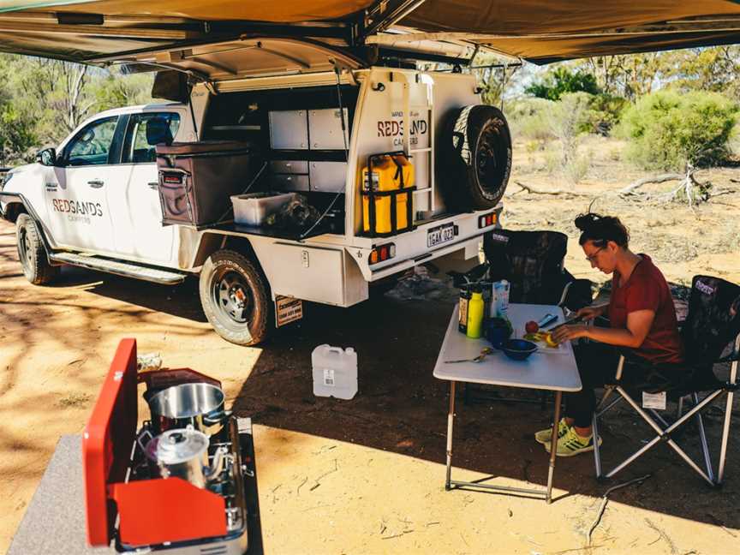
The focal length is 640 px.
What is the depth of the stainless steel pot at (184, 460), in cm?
247.3
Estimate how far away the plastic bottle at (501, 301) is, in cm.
387.3
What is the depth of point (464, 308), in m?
3.775
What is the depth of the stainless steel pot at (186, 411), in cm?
293.9
